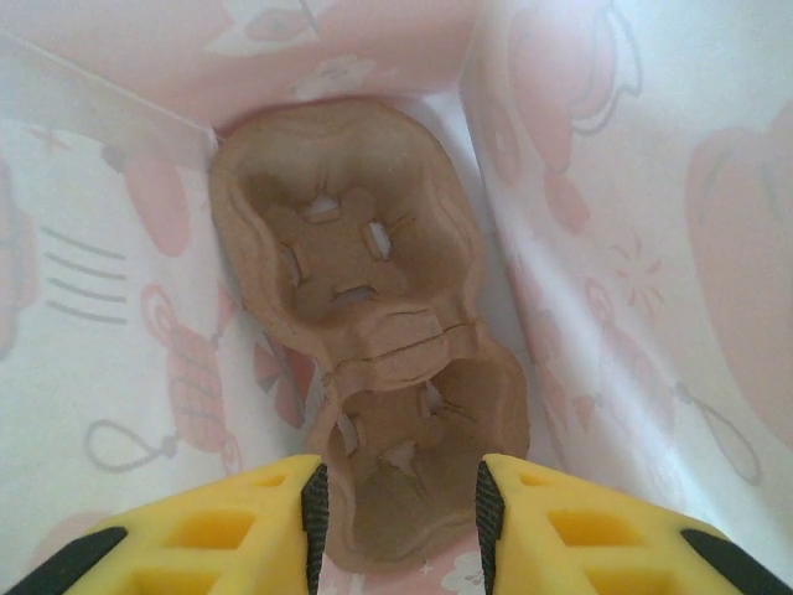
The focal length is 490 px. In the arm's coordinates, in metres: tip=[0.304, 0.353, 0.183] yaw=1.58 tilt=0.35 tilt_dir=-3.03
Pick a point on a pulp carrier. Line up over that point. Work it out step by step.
Pulp carrier: at (358, 321)
Spot straight below the gripper: (411, 354)
Offset right in the image ≈ -0.021 m
Offset up in the image ≈ 0.013 m
Image right, in the arm's axes = (cos(yaw), sin(yaw)) = (cos(1.58), sin(1.58)) = (-0.009, 1.000)
Image up, in the arm's axes = (-sin(yaw), cos(yaw)) = (-1.000, -0.009)
Move = offset right × image right + offset up × image up = -0.021 × (-0.009, 1.000) + 0.013 × (-1.000, -0.009) = (-0.013, -0.021) m
Goal = tip + move = (0.304, 0.353) + (-0.013, -0.021) = (0.291, 0.332) m
Distance to move = √((-0.013)² + (-0.021)²) = 0.025 m
Lined up before the move (within 0.02 m)? 0.025 ≥ 0.02, so no
